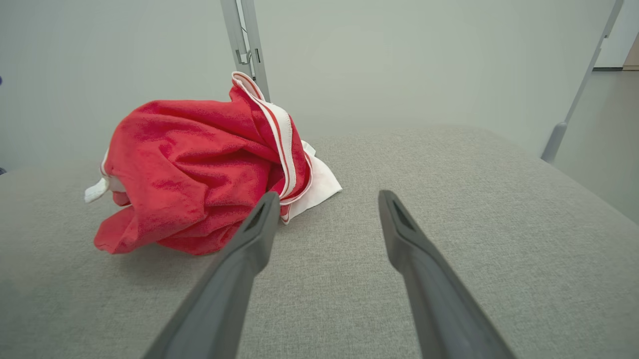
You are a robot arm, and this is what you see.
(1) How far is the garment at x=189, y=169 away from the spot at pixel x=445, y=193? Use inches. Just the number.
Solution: 11.2
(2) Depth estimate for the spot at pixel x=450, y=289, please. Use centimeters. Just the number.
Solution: 6.4
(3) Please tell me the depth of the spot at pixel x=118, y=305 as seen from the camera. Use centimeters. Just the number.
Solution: 20.9
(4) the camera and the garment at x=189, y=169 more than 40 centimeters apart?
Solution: Nope
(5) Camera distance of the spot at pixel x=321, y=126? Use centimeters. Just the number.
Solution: 79.3
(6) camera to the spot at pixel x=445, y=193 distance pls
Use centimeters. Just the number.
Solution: 30.5
